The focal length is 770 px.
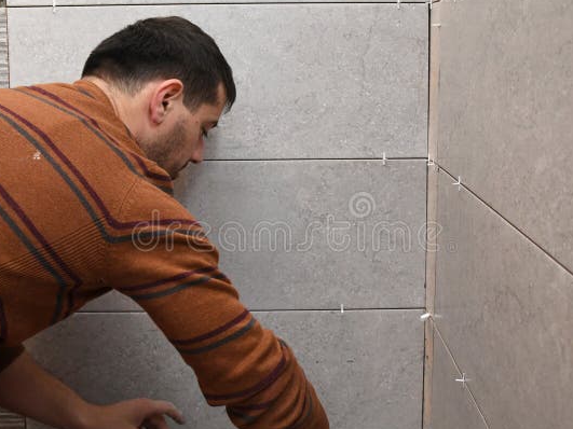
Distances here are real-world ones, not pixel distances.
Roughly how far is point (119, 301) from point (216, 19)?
0.73 meters

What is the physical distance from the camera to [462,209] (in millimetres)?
1515

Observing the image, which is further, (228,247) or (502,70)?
(228,247)

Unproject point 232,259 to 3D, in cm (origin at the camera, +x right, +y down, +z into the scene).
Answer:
(-13, 11, 189)

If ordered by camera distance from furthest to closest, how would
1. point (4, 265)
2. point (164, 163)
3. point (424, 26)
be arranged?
1. point (424, 26)
2. point (164, 163)
3. point (4, 265)

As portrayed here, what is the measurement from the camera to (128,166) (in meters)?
1.13

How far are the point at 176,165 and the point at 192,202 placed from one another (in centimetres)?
44

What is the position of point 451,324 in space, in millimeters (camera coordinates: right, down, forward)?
(351, 235, 1626)

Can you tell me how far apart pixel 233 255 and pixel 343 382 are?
431 millimetres

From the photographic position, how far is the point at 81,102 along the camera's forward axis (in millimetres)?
1217

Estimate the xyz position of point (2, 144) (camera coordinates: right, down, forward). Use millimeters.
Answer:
(-404, -99, 1099)

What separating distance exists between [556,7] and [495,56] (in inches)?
11.0

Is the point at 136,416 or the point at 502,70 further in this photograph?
the point at 136,416

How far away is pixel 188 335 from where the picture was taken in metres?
1.14

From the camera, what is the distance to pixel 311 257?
1892mm

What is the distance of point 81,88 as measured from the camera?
49.9 inches

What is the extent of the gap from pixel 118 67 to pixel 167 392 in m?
0.93

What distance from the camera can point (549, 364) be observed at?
3.32 feet

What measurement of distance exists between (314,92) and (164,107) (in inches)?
22.0

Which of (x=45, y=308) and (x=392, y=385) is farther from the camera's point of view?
(x=392, y=385)

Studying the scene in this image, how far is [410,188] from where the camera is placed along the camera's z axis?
1.86 meters

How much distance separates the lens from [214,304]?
3.76 ft

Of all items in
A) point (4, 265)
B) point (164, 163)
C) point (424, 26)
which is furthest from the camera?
point (424, 26)
